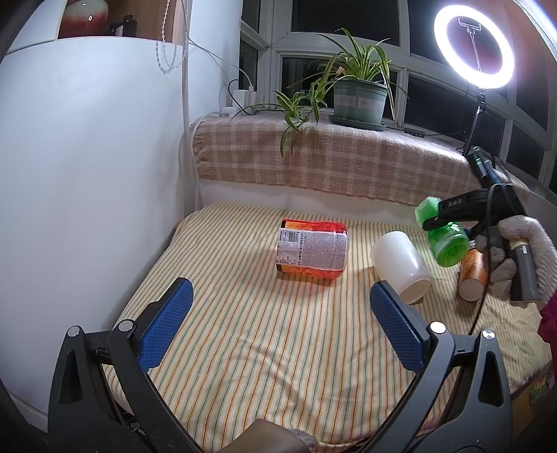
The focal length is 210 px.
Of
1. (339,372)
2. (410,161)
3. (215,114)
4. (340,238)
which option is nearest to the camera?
(339,372)

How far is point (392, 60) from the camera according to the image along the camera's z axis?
75.3cm

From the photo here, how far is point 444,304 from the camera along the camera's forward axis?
0.257 meters

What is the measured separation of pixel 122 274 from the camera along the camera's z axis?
30.2cm

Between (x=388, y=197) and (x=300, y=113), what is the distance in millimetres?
247

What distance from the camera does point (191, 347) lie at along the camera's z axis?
0.684ft

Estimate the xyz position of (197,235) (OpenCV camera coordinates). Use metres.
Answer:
(-0.161, 0.026, 0.405)

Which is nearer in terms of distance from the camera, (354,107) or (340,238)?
(340,238)

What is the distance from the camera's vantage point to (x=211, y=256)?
1.162ft

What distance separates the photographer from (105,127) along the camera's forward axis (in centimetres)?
22.1

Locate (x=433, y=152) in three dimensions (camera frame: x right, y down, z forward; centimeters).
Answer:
(32.3, -14.7, 34.5)

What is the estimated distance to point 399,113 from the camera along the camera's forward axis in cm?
89.7

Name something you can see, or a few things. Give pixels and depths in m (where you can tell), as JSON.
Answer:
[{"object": "white cup", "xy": [400, 267], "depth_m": 0.257}, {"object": "ring light", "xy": [473, 49]}, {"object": "red-orange labelled bottle", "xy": [313, 249], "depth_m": 0.283}, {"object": "potted plant", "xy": [360, 101], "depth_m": 0.412}, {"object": "white wall", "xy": [87, 174]}, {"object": "checked blanket", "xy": [331, 164], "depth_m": 0.404}]

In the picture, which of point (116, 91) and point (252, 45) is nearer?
point (116, 91)

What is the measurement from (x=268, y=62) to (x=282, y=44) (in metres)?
0.137

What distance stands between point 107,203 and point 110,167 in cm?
5.8

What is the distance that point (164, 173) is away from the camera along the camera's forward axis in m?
0.392

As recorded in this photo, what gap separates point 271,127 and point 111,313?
1.530 feet
